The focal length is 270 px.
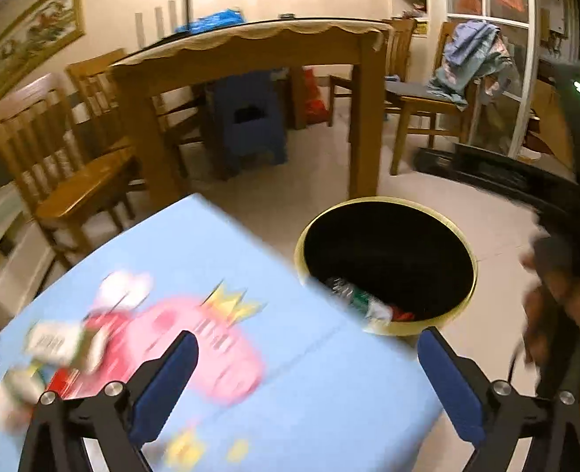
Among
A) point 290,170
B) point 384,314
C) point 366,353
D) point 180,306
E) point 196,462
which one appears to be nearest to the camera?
point 196,462

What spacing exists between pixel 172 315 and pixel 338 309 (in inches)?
6.81

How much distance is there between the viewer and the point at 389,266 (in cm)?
47.1

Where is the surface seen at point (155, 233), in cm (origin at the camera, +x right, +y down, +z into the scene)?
(-20.3, -0.6, 37.0)

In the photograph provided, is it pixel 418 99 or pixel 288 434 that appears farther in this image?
pixel 418 99

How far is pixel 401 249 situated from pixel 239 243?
0.283 meters

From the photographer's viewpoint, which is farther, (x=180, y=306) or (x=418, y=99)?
(x=418, y=99)

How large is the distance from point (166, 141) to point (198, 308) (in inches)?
29.46

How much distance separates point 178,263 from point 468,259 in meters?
0.388

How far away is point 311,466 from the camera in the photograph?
13.6 centimetres

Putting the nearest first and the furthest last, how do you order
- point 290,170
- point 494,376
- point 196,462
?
point 196,462
point 494,376
point 290,170

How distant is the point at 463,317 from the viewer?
2.352 feet

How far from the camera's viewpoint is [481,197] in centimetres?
117.4

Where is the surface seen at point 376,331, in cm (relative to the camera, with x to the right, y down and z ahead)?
(8.0, 8.8, 23.1)

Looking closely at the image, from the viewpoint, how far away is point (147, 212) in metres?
1.326

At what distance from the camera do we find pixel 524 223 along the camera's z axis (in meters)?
0.990

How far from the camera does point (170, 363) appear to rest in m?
0.081

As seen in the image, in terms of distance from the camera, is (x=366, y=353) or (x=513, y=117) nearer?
(x=366, y=353)

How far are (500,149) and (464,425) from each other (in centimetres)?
193.4

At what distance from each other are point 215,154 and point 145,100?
81.3 cm

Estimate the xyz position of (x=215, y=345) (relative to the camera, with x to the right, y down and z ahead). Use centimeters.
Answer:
(-7.0, 10.0, 22.9)

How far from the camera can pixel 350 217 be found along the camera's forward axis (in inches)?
17.11

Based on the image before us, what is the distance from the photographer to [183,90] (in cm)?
178.6
